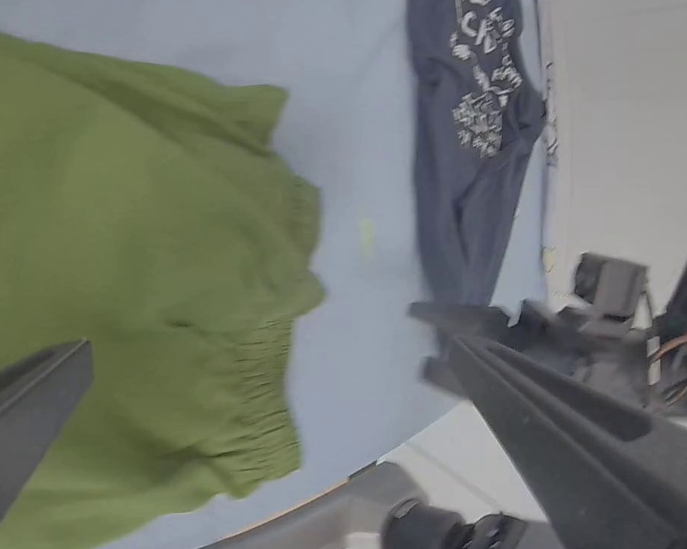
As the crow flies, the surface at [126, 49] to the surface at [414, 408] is 0.465 metres.
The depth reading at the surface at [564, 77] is 0.673 metres.
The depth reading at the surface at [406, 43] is 0.344 metres.
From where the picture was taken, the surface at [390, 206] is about 0.365 metres away.
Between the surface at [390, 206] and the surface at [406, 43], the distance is 0.166 metres.
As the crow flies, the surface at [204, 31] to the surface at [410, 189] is 0.248 metres.
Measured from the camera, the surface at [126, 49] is 0.168 metres away.
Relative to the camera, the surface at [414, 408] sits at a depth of 0.475 metres.
